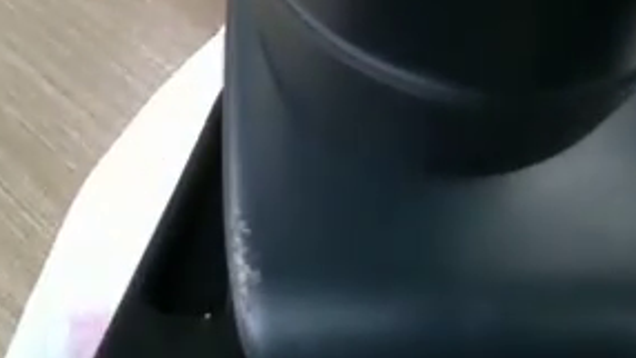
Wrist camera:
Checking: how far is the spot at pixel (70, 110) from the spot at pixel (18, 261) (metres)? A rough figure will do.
Estimated: 0.07 metres.
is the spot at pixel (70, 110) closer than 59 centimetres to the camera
Yes.
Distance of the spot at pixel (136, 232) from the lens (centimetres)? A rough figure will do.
Around 22 centimetres.
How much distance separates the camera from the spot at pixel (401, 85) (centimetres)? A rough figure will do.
5 centimetres, roughly.
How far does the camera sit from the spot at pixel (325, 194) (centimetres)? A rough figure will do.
7 centimetres, roughly.
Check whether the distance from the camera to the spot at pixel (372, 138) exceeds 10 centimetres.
No.
